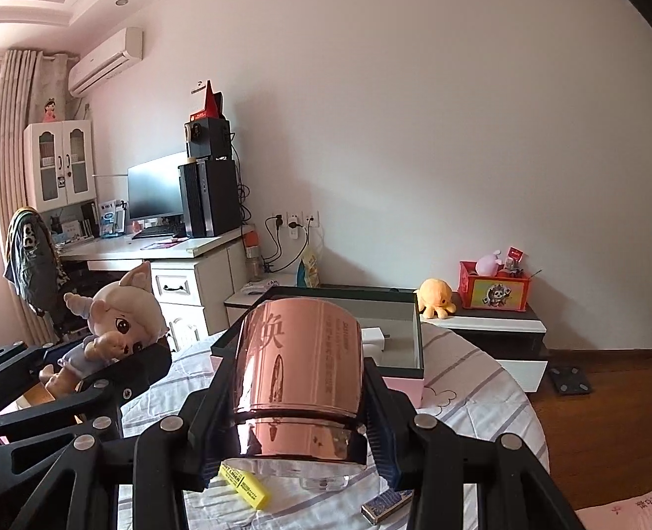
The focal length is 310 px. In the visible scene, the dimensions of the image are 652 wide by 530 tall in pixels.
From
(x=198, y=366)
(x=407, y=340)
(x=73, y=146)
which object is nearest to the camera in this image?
(x=198, y=366)

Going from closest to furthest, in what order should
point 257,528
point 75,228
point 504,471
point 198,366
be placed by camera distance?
1. point 504,471
2. point 257,528
3. point 198,366
4. point 75,228

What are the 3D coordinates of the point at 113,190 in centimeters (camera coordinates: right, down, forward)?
(-160.1, -61.3, 187.2)

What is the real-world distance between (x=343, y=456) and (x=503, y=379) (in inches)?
15.71

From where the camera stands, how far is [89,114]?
1.750m

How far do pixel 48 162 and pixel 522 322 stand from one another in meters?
3.055

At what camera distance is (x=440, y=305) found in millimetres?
1219

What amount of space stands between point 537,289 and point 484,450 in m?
1.698

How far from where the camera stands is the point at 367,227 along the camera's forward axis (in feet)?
4.946

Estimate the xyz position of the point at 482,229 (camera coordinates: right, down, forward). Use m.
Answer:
(0.777, -0.187, 1.365)

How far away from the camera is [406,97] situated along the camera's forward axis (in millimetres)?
1290

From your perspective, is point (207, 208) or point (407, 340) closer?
point (407, 340)

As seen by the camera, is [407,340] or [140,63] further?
[140,63]

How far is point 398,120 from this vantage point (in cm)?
133.0

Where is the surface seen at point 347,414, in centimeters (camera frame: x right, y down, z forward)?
(0.6, 4.0, 7.5)

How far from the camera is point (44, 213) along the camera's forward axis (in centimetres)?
152.5

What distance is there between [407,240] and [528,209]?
674 millimetres

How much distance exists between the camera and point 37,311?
109.8 cm

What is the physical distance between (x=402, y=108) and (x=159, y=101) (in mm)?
1498

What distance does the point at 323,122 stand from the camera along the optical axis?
1414 millimetres

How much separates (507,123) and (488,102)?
0.141m

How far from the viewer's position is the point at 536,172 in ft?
3.986

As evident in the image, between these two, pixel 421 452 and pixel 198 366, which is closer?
pixel 421 452
